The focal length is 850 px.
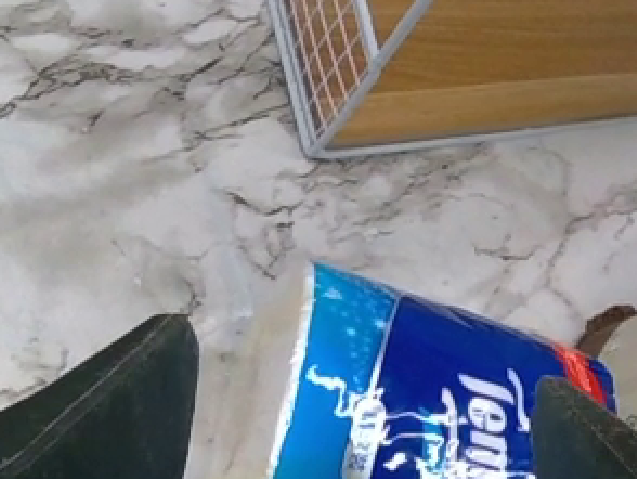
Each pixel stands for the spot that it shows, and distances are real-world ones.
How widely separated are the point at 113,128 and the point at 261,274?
81 millimetres

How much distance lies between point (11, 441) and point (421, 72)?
1.006ft

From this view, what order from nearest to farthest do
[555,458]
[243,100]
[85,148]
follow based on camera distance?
[555,458] < [85,148] < [243,100]

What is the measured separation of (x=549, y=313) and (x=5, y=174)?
234mm

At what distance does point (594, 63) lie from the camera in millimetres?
409

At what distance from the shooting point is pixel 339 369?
0.235 metres

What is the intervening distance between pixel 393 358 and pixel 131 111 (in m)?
0.167

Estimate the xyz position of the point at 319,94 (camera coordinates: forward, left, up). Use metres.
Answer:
(0.361, -0.001, 0.060)

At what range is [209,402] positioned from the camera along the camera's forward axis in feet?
1.067

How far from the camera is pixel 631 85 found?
1.352ft

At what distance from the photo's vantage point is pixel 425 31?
0.385 metres

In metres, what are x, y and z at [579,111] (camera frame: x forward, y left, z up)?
(0.400, -0.124, 0.061)

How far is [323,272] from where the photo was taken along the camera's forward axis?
0.849 feet

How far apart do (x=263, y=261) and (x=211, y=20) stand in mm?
107

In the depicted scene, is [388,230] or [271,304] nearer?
[271,304]

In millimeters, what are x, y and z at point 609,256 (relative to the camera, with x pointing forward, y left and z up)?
(396, -139, -8)

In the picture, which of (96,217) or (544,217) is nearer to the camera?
(96,217)

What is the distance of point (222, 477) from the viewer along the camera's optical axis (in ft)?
0.869

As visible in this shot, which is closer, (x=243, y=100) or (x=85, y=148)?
(x=85, y=148)

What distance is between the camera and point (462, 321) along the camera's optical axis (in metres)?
0.267

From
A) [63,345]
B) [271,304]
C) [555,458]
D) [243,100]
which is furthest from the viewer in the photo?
[243,100]

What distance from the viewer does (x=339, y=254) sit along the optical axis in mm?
358
